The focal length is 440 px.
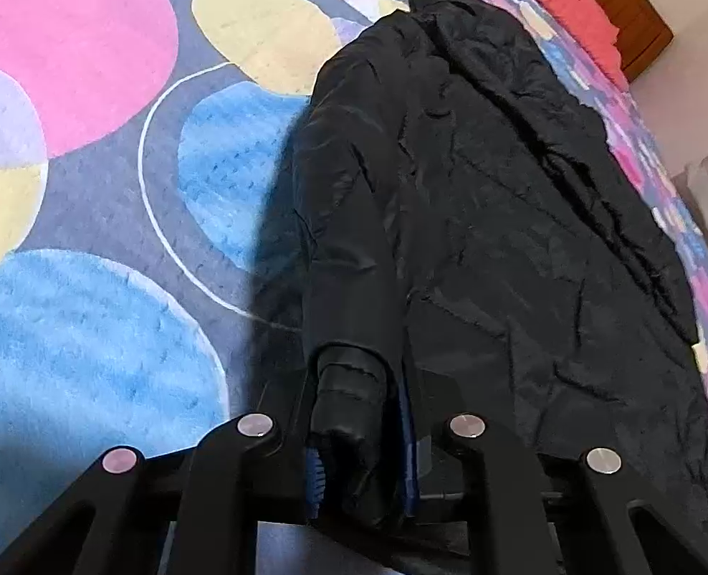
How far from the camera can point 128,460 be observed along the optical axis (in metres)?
0.07

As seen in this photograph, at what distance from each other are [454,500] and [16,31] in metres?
0.24

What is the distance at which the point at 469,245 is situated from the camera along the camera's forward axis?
234mm

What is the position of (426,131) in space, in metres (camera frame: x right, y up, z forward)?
(0.043, 0.093, 0.252)

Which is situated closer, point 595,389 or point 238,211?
point 238,211

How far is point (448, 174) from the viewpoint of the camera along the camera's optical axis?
25.0 centimetres

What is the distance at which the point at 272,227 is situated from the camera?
179 mm

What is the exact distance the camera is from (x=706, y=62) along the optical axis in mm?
1154

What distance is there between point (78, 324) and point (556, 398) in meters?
0.23

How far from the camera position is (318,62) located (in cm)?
23.7

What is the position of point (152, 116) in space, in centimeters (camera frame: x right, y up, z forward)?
(-8.7, 7.0, 16.4)

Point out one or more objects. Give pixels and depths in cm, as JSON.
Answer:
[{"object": "bed", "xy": [26, 170], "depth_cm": 12.4}]

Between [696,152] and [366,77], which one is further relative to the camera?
[696,152]

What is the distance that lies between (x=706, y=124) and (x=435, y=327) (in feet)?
5.09

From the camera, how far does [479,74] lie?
12.21 inches

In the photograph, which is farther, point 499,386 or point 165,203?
point 499,386

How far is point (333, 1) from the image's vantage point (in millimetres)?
278

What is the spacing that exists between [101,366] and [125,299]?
0.02 meters
